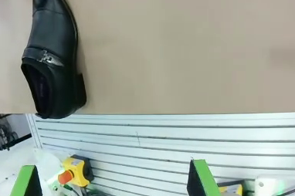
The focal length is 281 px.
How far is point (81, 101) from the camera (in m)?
0.550
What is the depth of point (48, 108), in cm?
51.4
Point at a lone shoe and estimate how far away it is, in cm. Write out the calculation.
Location: (52, 64)
Endpoints: (23, 52), (78, 45)
Size in the image = √((78 − 23)² + (52 − 45)²) = 55 px
Physical size ≈ 10.3 cm
Distance = focal length × physical size ÷ size in the image = 281 × 10.3 ÷ 55 = 52.6 cm
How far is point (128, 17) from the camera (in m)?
0.440
